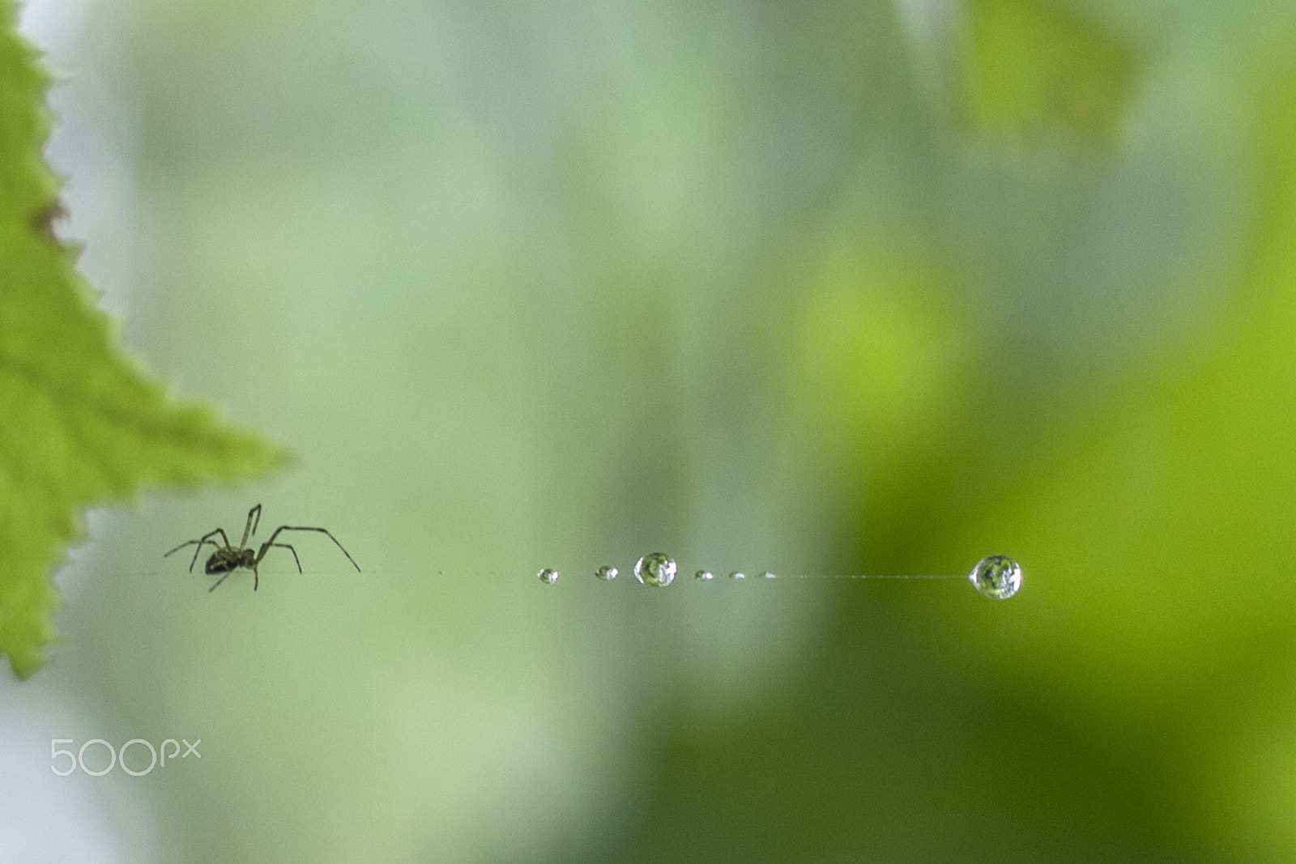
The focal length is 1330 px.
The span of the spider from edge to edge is 0.005 m.
